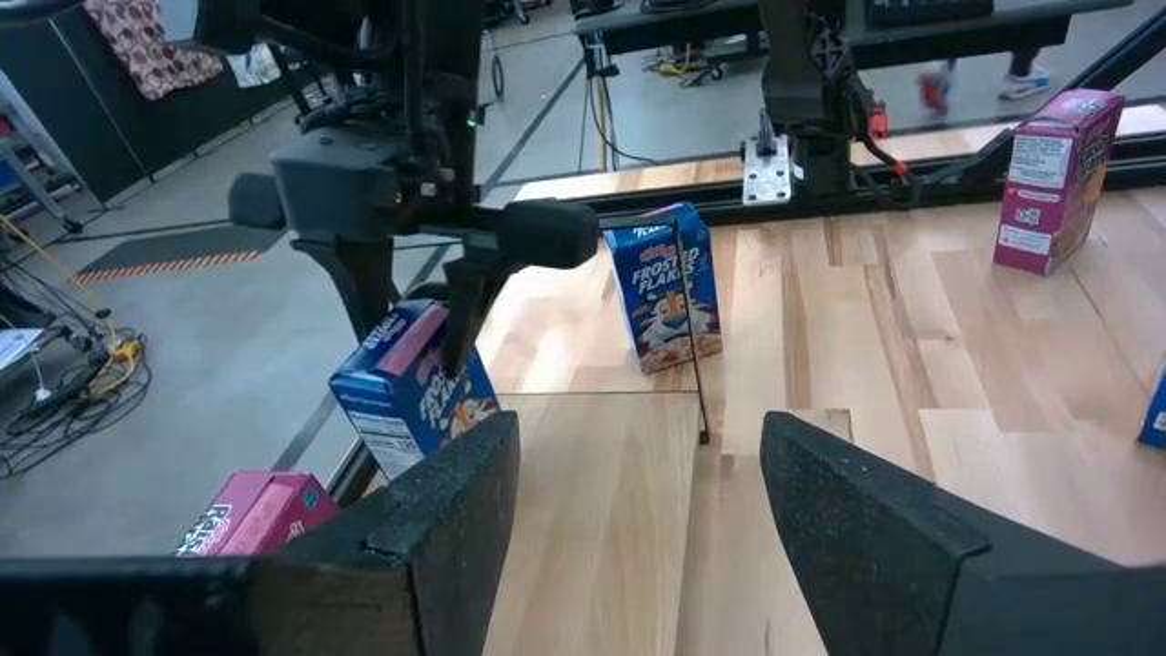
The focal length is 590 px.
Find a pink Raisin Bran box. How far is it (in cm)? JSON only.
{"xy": [1063, 143], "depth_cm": 42.0}
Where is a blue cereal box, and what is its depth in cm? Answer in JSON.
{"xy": [410, 407], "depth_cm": 30.6}
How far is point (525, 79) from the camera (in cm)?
485.8
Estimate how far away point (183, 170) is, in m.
5.060
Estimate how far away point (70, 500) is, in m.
1.955
